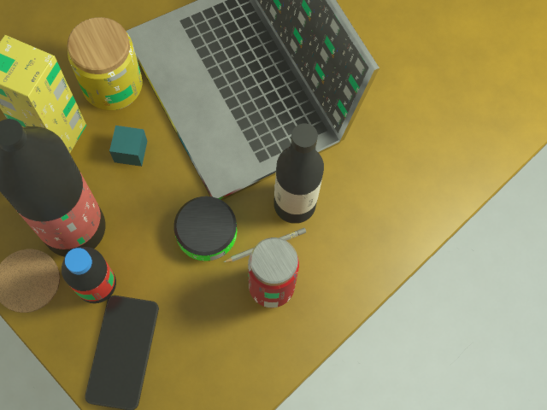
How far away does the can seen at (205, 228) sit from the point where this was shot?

Roughly 106.7 centimetres.

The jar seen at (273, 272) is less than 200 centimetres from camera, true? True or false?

True.

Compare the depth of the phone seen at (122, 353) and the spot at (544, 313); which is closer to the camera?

The phone seen at (122, 353).

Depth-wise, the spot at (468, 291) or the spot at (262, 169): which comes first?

The spot at (262, 169).

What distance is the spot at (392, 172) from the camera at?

Roughly 113.8 centimetres.

